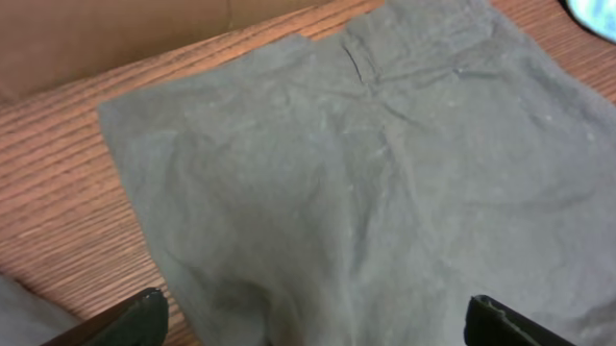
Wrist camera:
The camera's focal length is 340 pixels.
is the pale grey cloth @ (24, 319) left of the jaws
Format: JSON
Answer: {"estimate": true}
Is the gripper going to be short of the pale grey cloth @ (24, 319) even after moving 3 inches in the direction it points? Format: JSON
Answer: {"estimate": false}
